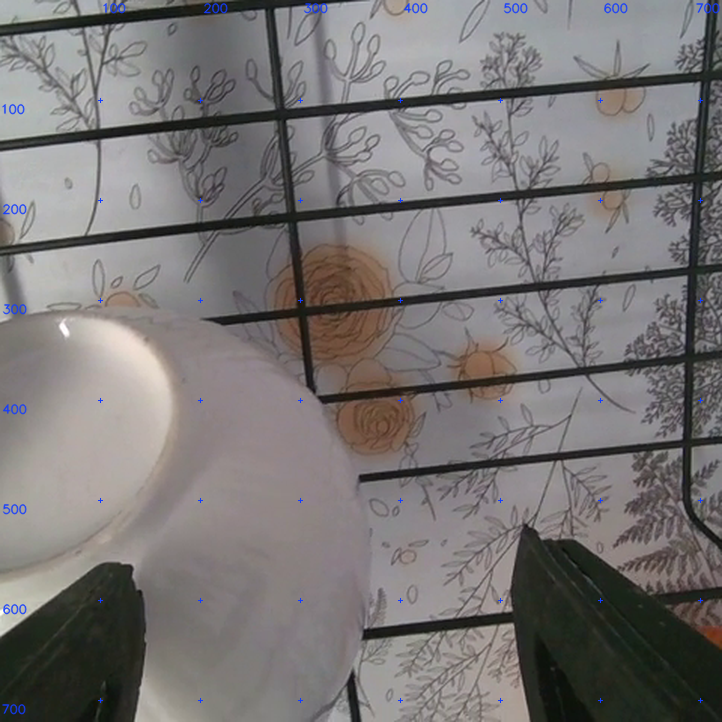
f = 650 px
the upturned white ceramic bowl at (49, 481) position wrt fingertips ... Left 44 mm, up 12 mm, forward 11 mm.
